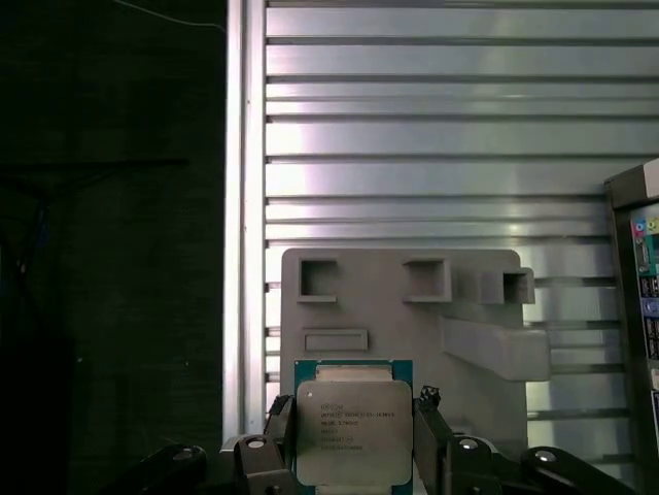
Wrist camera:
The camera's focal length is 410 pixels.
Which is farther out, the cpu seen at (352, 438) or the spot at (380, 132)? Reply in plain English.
I'd go with the spot at (380, 132).

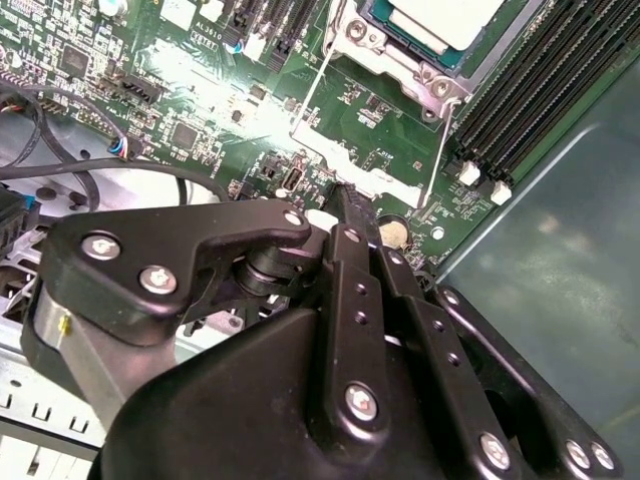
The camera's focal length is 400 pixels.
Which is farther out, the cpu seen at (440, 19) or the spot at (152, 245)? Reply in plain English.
I'd go with the cpu seen at (440, 19).

